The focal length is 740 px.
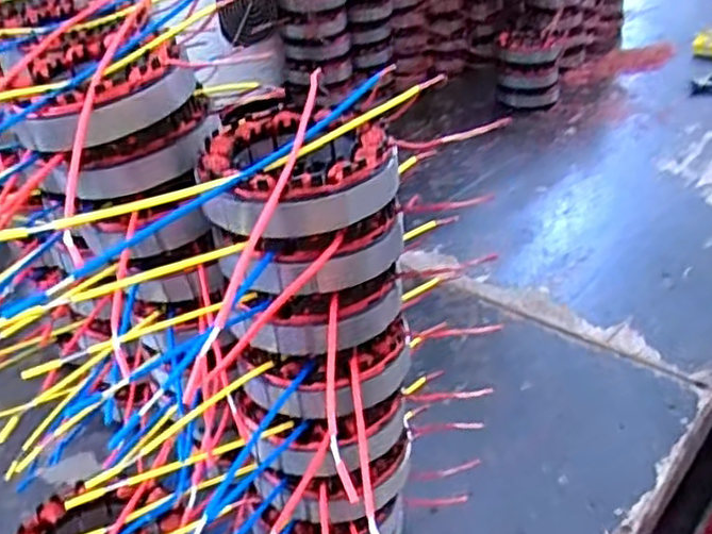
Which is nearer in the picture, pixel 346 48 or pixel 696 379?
pixel 696 379

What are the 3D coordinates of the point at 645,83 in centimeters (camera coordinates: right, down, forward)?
(43.4, -27.5, 111.2)

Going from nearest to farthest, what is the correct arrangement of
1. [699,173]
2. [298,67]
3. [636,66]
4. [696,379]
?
[696,379] < [699,173] < [298,67] < [636,66]

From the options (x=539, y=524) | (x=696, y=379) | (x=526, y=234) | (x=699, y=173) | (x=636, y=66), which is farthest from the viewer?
(x=636, y=66)

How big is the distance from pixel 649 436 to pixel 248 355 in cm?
30.8

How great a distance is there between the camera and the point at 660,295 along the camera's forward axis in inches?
25.28

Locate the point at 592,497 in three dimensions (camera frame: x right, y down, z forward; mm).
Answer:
(151, 147, 472)

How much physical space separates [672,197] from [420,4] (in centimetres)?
46.1

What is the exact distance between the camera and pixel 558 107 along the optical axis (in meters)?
1.03

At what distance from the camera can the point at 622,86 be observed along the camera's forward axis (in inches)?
43.43

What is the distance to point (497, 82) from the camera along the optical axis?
1.04 meters

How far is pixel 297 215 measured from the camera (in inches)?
12.33

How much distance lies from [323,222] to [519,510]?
0.852 feet

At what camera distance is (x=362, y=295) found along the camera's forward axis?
34.0cm

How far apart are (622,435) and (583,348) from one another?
89 mm

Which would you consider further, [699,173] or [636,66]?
[636,66]

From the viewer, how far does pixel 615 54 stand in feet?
3.95

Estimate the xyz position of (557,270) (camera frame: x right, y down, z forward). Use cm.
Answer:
(18.7, 0.3, 69.0)

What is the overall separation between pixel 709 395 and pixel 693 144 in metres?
0.48

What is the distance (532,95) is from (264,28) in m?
0.37

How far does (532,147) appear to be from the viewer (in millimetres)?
920

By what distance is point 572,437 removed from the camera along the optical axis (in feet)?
1.69
